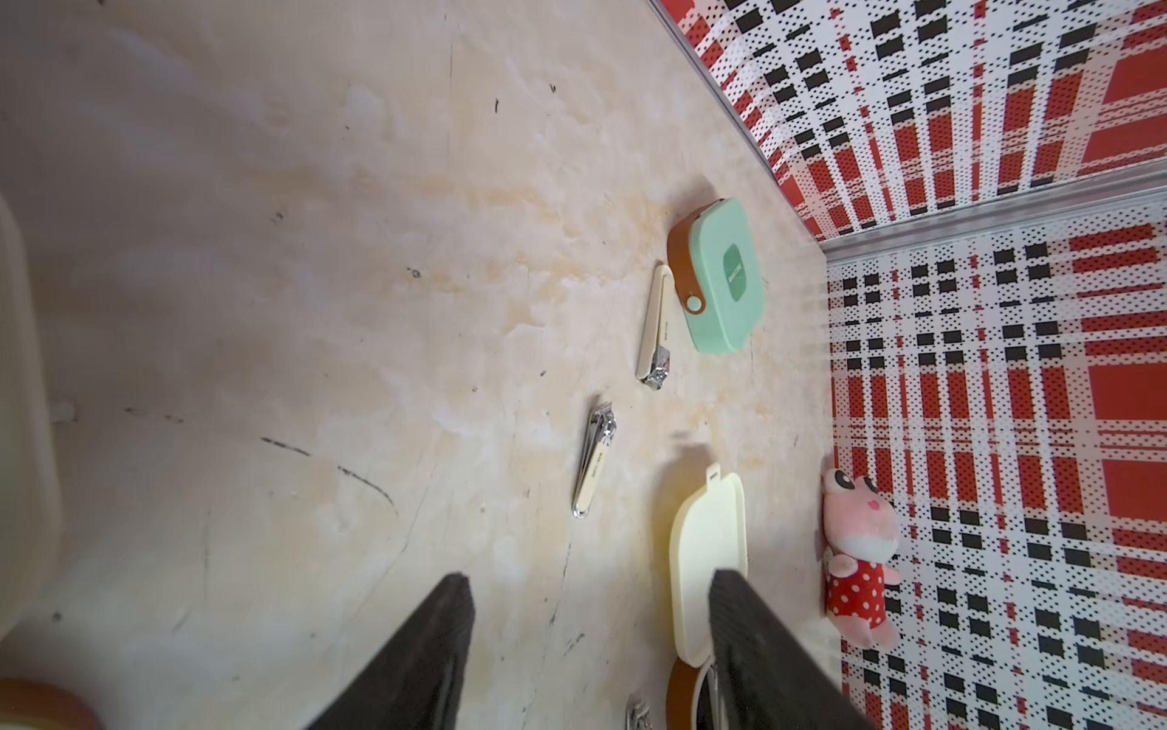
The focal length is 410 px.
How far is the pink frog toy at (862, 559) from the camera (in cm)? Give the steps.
Real size ≈ 7.9 cm
Edges: (827, 561), (889, 558)
Apparent size = √((889 - 827)² + (561 - 558)²) = 62 px
Distance = focal length · real size / apparent size = 410 · 7.9 / 62 = 52.2 cm
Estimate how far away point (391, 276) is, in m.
0.16
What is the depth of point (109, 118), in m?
0.11
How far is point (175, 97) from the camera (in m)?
0.12
